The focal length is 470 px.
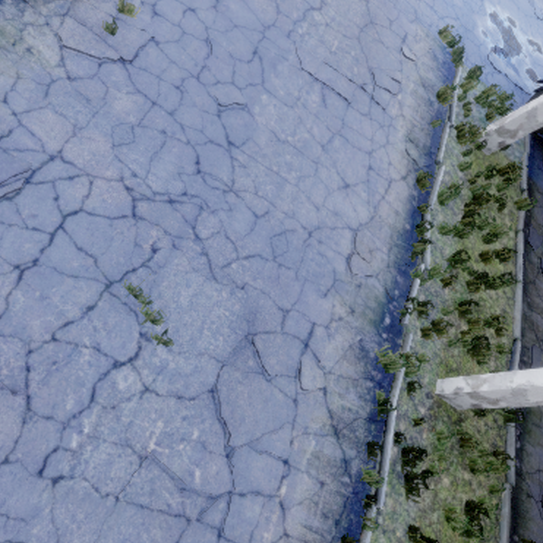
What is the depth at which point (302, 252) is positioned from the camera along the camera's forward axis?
8.20 meters

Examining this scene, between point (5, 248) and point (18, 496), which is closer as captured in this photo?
point (18, 496)

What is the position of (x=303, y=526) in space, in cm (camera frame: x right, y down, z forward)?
(41, 349, 682)

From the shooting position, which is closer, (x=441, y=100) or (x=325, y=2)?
(x=325, y=2)

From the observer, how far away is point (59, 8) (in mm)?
6865

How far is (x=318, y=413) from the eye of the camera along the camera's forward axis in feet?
24.5

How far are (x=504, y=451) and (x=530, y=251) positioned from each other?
550 cm

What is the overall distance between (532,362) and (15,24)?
11.8 metres

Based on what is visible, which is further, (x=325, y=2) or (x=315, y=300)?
(x=325, y=2)

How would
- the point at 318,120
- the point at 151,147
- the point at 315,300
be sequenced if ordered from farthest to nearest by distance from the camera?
the point at 318,120 → the point at 315,300 → the point at 151,147

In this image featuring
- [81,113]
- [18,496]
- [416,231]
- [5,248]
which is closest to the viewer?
[18,496]

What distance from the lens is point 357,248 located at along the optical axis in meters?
8.86

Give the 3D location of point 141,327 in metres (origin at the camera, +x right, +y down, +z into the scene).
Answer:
(-1.77, 0.73, 6.27)

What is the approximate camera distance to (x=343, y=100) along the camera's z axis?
10.1m

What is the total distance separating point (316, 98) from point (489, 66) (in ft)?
26.0

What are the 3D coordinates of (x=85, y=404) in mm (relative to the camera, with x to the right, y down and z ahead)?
(-2259, 1588, 5641)

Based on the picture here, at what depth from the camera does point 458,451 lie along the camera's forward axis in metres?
8.89

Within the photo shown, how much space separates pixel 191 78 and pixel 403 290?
561 centimetres

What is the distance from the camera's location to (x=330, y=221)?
8.78 metres

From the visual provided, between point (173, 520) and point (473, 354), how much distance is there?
262 inches

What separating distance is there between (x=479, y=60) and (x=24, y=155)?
44.2 ft

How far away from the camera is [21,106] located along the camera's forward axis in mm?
6133

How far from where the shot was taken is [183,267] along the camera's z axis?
6800 millimetres
